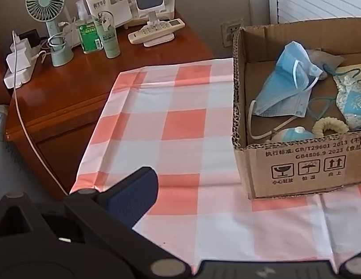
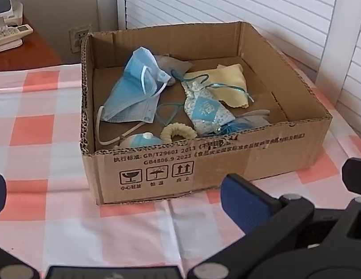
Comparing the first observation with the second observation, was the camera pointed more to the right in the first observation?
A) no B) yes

A) no

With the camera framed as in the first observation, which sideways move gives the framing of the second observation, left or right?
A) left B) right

B) right

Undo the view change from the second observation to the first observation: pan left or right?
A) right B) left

A) right

